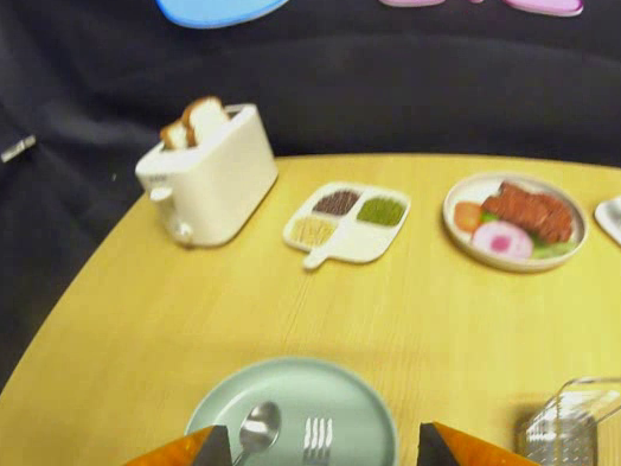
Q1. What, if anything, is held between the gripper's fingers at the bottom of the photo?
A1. nothing visible

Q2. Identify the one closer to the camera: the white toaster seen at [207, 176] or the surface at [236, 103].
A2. The white toaster seen at [207, 176]

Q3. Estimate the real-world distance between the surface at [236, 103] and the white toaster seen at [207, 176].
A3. 10.9 in

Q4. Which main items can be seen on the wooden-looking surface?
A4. toaster with bread, sectioned dish, bowl of food, plate, spoon, fork, wire basket

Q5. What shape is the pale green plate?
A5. round

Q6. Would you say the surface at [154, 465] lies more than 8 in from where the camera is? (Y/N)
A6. N

